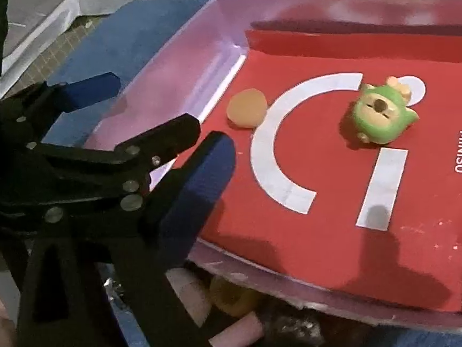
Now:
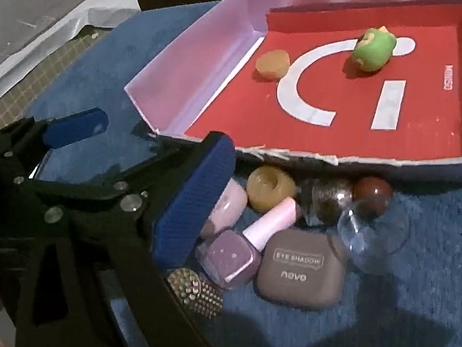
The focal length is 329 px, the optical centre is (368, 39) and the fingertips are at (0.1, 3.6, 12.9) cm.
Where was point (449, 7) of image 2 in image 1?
out of view
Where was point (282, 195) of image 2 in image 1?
[246, 309]
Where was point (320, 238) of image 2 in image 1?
out of view
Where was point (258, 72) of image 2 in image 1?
[229, 119]
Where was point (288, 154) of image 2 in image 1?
[248, 284]
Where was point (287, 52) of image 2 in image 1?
[263, 93]
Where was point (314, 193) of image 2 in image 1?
[278, 326]
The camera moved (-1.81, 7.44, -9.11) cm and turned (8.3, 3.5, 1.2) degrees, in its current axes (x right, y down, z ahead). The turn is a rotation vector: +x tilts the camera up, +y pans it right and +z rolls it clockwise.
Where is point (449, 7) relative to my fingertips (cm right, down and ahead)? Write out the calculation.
Same point in image 1: out of view, so can't triangulate
Depth ≈ 36.3 cm
Right of the camera ≈ 9.1 cm
Down from the camera ≈ -3.7 cm
From the fingertips = (right, down, depth) - fingertips = (9.1, -3.7, 36.3) - (0.1, 3.6, 12.9) = (9.0, -7.3, 23.4) cm
If I closed now, would that point be between the fingertips? no
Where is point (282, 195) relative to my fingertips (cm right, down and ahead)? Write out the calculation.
Same point in image 1: (246, 309)
Lens distortion: too large to triangulate
Depth ≈ 19.9 cm
Right of the camera ≈ -5.8 cm
Down from the camera ≈ 10.5 cm
From the fingertips = (right, down, depth) - fingertips = (-5.8, 10.5, 19.9) - (0.1, 3.6, 12.9) = (-5.9, 6.9, 7.0) cm
If I closed now, would that point be between the fingertips? no
